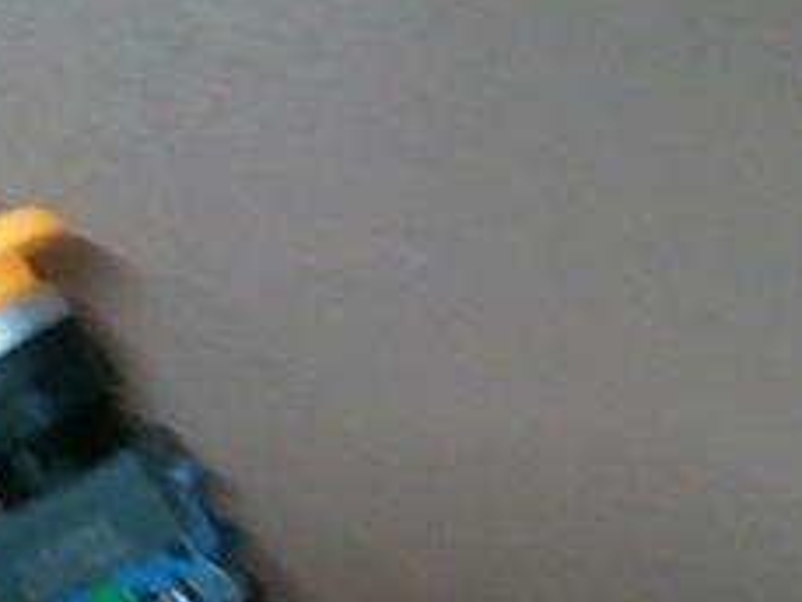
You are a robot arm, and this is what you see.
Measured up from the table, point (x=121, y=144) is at 0 mm.
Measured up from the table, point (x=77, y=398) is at 22 mm.
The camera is 223 mm above the table.
